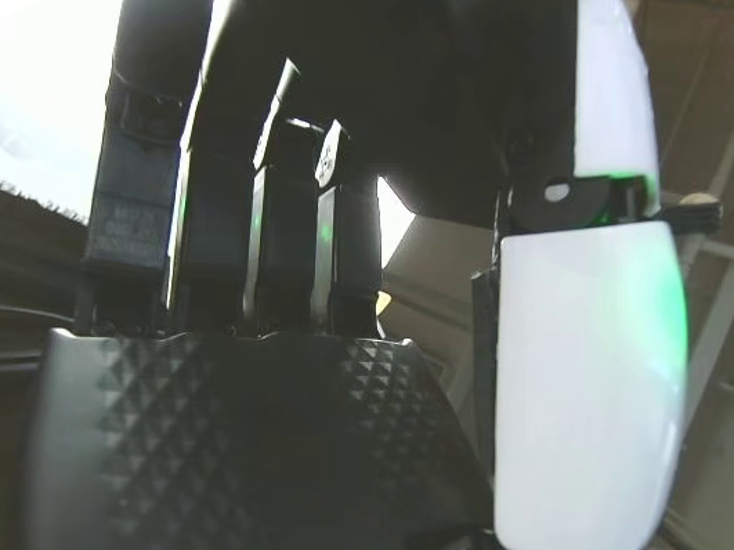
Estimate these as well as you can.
what is the distance from camera to point (718, 393) minus the distance to point (33, 79)
Answer in cm. Just the number. 180.5
Tell me the distance from the viewpoint to point (98, 44). Answer in cm. Just the number. 34.7
Range to point (4, 283)? Answer in cm. Just the number. 37.5
